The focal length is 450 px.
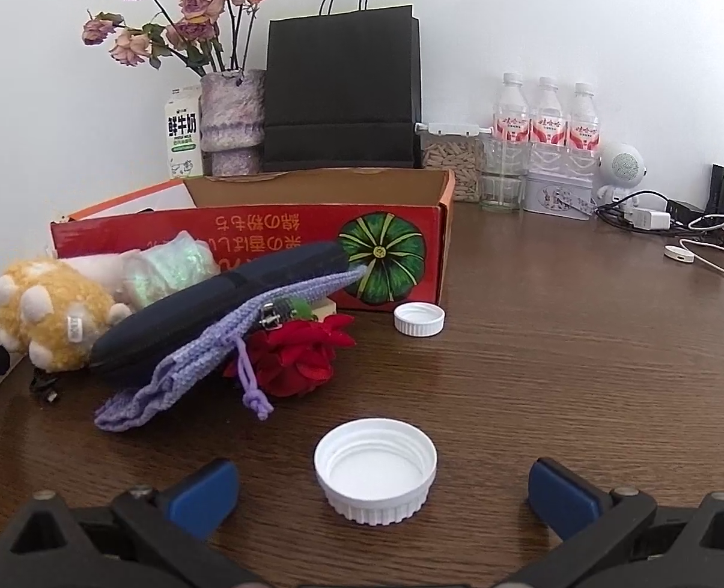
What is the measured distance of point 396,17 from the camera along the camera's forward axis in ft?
1.983

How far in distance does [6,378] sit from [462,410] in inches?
11.21

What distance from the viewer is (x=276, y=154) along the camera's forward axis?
28.77 inches

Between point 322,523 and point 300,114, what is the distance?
0.685 meters

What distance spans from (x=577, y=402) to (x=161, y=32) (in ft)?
2.929

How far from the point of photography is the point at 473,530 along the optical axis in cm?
12.9

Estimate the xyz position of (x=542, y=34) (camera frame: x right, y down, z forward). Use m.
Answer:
(0.304, -0.471, 0.646)

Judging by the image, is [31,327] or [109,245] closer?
[31,327]

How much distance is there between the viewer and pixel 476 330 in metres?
0.265

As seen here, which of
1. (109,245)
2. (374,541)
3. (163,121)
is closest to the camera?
(374,541)

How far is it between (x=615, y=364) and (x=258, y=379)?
193mm

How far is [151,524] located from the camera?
6.8 centimetres

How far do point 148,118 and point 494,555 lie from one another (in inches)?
41.37

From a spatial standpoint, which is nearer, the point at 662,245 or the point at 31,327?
the point at 31,327

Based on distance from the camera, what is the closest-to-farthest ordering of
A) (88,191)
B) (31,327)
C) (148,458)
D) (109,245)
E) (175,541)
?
(175,541) → (148,458) → (31,327) → (109,245) → (88,191)

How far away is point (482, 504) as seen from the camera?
14.0cm

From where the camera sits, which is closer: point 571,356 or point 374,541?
point 374,541

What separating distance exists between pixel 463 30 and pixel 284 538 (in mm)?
807

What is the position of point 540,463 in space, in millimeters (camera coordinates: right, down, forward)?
(54, 51, 121)

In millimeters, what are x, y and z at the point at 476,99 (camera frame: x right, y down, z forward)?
(194, -350, 721)

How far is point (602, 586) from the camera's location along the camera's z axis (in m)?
0.046

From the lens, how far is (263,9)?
0.741 metres

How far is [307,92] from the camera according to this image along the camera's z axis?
0.685m
